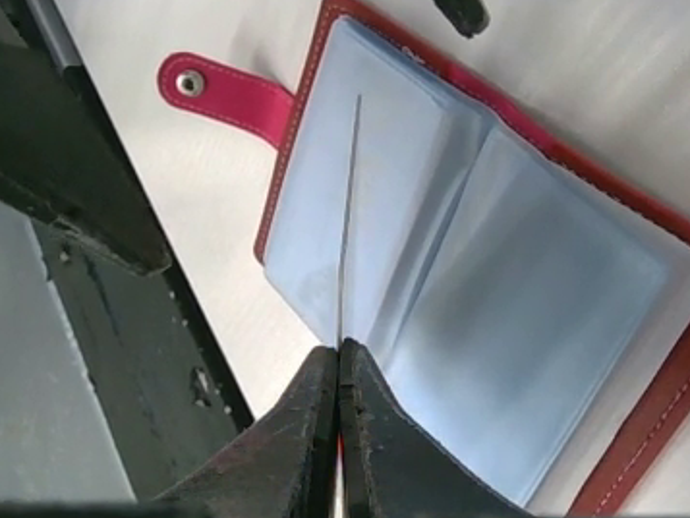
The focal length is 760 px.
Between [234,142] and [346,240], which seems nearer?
[346,240]

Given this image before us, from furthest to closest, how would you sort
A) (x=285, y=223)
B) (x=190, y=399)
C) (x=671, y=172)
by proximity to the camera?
1. (x=190, y=399)
2. (x=285, y=223)
3. (x=671, y=172)

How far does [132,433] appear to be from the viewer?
1.310 feet

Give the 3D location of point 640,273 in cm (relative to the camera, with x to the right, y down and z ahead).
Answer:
(6.3, 0.3, 16.0)

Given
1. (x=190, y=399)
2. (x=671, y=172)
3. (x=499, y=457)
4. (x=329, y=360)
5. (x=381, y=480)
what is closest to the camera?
(x=381, y=480)

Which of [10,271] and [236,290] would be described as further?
[10,271]

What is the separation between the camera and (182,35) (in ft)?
1.069

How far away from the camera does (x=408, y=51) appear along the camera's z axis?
21.8 cm

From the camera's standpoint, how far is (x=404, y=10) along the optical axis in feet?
0.724

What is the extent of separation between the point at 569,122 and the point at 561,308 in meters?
0.045

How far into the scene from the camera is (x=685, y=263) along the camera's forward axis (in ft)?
0.520

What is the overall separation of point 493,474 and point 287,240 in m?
0.109

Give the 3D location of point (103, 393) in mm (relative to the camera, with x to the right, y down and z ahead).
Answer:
(-135, 75, 425)

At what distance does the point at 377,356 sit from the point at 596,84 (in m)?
0.103

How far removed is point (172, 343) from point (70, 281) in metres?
0.119

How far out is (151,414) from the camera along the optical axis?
0.382 metres

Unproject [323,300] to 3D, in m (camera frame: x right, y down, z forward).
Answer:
(-0.007, 0.014, 0.251)

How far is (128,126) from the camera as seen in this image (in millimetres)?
378

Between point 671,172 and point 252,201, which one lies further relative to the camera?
point 252,201

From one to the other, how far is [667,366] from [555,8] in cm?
8.8

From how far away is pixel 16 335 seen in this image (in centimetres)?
54.9

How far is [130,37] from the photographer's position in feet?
1.198

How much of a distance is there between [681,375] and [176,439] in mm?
258
